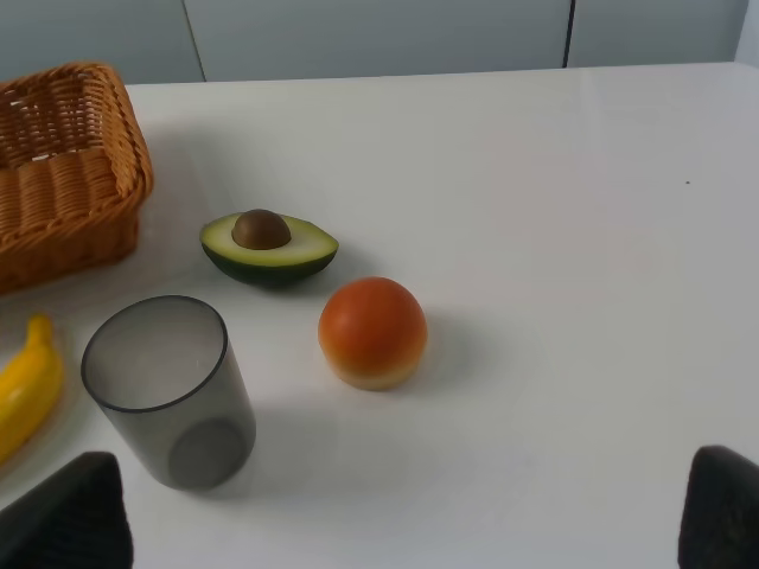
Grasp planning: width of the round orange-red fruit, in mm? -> 64 millimetres
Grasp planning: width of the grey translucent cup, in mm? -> 64 millimetres
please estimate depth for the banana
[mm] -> 425 millimetres
